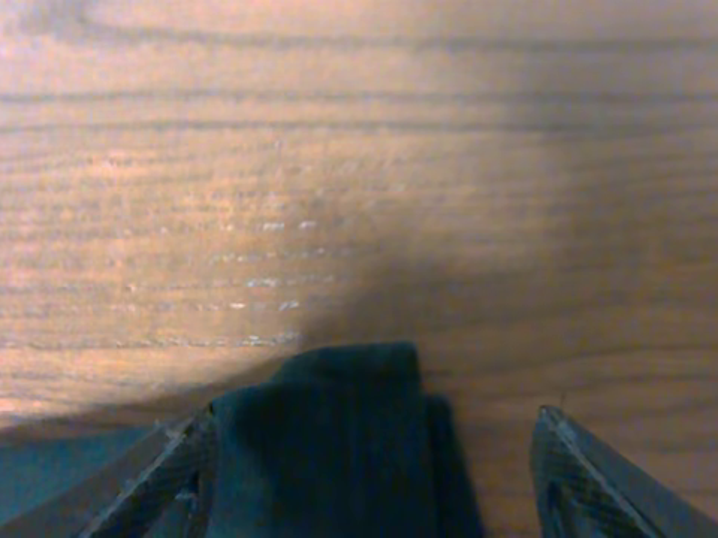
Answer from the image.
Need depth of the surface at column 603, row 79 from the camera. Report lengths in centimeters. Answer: 13.2 cm.
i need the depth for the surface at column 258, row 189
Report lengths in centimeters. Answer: Estimated at 14.0 cm.
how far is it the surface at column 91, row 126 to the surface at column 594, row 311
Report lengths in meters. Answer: It's about 0.158 m.
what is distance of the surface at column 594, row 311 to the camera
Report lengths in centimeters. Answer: It's 11.6 cm away.
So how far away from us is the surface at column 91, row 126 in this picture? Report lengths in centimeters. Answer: Roughly 15.6 cm from the viewpoint.
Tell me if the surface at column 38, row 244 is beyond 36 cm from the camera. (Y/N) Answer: N
